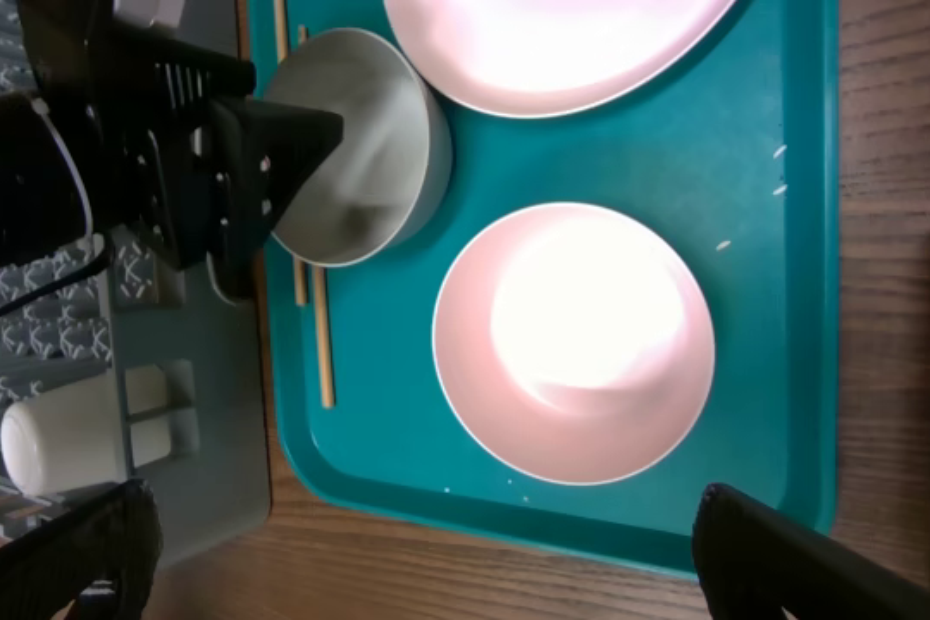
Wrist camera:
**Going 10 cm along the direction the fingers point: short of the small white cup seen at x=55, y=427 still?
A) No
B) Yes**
B

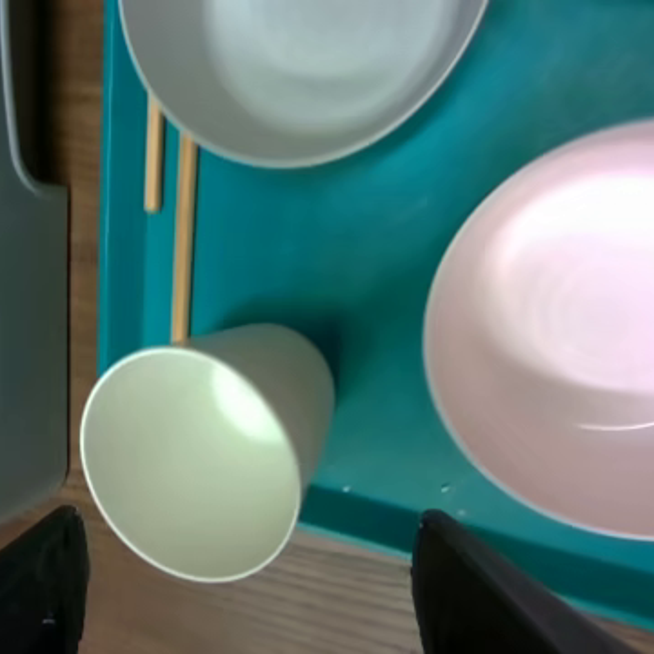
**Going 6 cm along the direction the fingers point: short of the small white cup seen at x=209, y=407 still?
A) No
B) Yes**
B

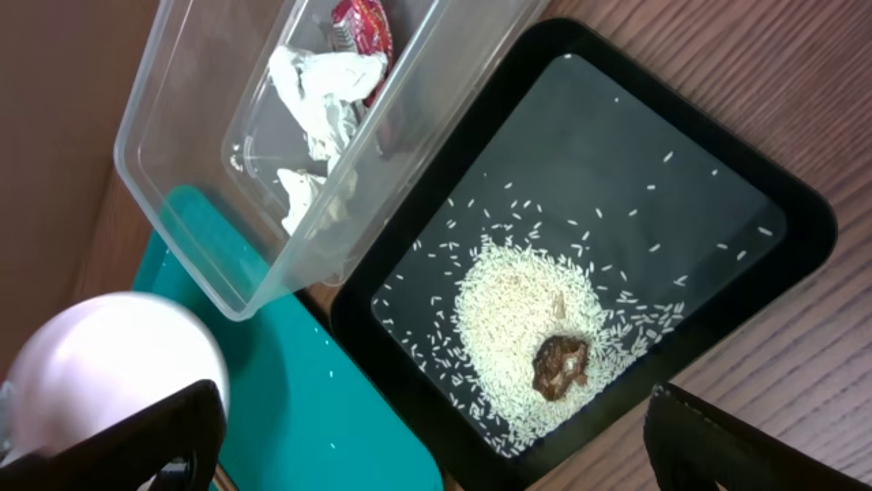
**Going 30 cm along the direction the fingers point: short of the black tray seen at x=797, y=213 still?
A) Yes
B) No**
B

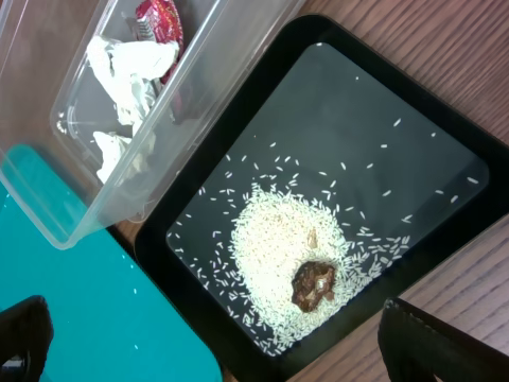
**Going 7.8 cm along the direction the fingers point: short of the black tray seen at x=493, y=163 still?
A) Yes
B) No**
A

